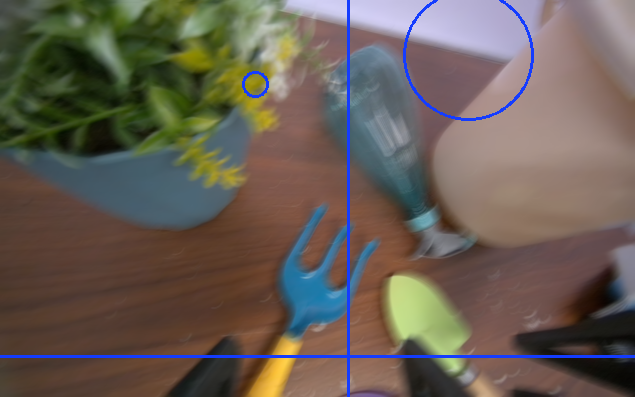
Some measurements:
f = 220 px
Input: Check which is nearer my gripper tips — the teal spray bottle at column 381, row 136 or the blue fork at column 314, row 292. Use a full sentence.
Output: Checking the teal spray bottle at column 381, row 136 against the blue fork at column 314, row 292, the one nearer my gripper is the blue fork.
